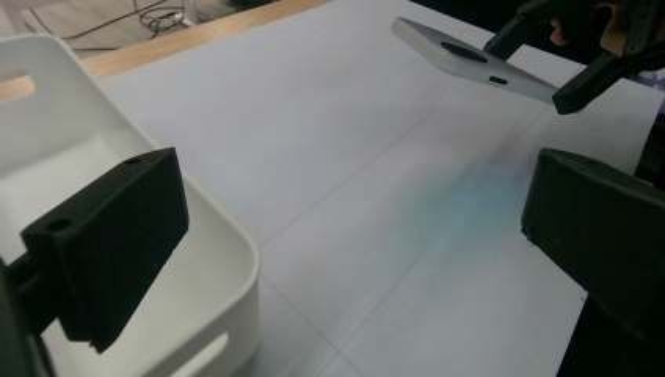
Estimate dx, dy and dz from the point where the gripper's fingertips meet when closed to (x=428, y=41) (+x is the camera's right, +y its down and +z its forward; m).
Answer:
(0.052, -0.082, 0.091)

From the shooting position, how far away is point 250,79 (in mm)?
411

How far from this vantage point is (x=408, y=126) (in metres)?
0.374

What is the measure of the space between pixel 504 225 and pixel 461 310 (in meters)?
0.095

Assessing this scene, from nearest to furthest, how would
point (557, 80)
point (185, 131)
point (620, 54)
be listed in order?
point (620, 54) → point (185, 131) → point (557, 80)

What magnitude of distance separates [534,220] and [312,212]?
0.208 m

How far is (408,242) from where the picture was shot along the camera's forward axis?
270 millimetres

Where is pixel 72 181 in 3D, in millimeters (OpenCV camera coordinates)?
(-216, -6, 281)

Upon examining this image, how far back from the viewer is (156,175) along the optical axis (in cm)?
7.6

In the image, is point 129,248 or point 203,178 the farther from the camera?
point 203,178

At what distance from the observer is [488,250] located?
10.72 inches

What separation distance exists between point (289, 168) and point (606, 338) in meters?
0.270

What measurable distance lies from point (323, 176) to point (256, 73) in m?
0.194

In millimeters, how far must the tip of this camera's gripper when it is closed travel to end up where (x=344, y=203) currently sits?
185

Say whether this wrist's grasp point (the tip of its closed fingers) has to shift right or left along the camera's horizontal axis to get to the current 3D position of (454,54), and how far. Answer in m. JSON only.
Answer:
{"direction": "right", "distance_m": 0.064}

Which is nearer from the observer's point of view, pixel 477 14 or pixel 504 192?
pixel 504 192

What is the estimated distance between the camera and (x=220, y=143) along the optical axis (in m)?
0.330

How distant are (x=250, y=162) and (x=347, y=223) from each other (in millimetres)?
110

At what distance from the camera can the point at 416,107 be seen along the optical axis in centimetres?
40.0

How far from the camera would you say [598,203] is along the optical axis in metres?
0.068

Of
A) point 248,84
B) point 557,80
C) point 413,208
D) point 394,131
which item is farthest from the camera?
point 557,80

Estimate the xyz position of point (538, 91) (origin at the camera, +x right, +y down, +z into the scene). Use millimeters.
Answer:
(136, -64, 222)

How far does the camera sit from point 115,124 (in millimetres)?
238

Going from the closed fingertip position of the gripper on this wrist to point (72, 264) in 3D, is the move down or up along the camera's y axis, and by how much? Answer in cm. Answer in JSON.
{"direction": "down", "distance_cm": 1.7}

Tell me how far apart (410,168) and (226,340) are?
229 millimetres

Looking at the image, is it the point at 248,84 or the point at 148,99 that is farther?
the point at 248,84

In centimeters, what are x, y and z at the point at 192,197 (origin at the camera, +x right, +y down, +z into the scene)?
(-7.4, 0.4, 17.9)
